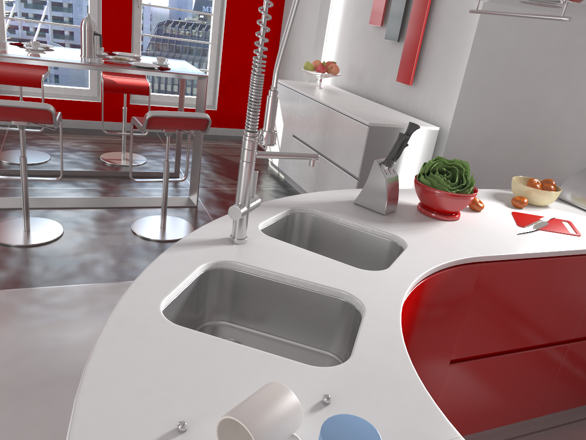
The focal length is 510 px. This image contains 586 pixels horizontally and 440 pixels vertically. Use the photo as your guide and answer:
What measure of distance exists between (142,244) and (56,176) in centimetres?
141

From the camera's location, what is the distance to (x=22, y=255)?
2.89m

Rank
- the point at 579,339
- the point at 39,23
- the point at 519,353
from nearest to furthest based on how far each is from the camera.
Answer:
the point at 519,353 → the point at 579,339 → the point at 39,23

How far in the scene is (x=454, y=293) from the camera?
1582mm

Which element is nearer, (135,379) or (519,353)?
(135,379)

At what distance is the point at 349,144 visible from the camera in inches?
146

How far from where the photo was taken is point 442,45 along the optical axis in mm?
3784

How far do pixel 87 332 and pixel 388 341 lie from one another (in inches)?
68.3

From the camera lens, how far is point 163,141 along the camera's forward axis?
556cm

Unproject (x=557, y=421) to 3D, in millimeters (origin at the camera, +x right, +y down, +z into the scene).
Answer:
(1171, 892, 2244)

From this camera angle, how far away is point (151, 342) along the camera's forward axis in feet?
3.11

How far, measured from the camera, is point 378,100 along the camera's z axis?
456 cm

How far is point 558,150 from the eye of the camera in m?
2.68

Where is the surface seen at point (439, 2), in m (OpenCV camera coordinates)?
(1.10, -1.63, 3.80)

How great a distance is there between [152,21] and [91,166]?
2.02 meters

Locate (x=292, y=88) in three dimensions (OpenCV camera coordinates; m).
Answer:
(0.00, -1.19, 4.60)

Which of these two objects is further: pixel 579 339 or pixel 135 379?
pixel 579 339

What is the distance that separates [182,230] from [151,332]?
2.56m

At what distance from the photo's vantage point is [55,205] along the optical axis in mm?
3543

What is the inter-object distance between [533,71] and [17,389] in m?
2.94

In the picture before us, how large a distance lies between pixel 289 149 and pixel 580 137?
260cm

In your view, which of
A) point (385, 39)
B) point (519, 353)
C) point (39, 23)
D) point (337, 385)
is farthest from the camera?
point (39, 23)

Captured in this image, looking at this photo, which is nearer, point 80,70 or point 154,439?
point 154,439
